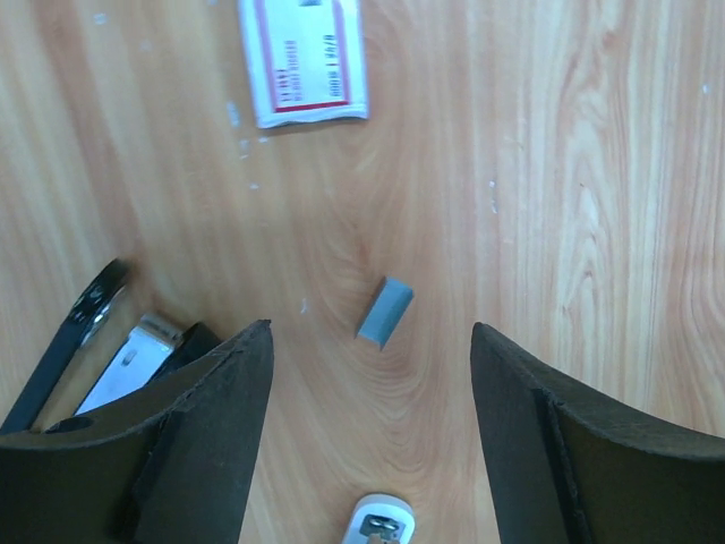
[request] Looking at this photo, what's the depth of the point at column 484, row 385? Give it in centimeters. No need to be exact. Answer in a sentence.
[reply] The range from the camera to the point at column 484, row 385 is 13 centimeters.
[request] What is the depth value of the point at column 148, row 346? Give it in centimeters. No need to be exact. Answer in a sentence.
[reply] The camera sees the point at column 148, row 346 at a depth of 19 centimeters.
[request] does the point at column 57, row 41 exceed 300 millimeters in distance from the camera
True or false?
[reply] False.
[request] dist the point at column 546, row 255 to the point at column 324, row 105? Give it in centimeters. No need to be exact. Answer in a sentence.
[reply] The distance of the point at column 546, row 255 from the point at column 324, row 105 is about 10 centimeters.
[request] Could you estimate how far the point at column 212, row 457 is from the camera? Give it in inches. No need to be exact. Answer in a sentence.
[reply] The camera sees the point at column 212, row 457 at a depth of 4 inches.
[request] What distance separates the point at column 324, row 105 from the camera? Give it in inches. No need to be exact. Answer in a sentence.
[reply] The point at column 324, row 105 is at a depth of 7 inches.
